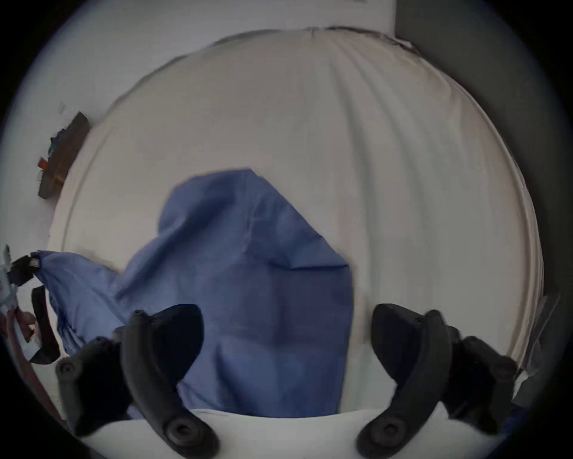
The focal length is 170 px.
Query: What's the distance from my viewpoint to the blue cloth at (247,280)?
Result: 11.7 cm
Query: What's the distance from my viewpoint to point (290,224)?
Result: 12.3 cm
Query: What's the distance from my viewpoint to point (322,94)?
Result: 17.3 cm
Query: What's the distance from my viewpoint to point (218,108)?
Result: 18.9 cm
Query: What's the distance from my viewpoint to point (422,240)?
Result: 11.0 cm
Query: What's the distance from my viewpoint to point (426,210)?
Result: 11.6 cm
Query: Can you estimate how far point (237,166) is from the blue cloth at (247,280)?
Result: 10.2 cm
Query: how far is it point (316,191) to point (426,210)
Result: 10.2 cm
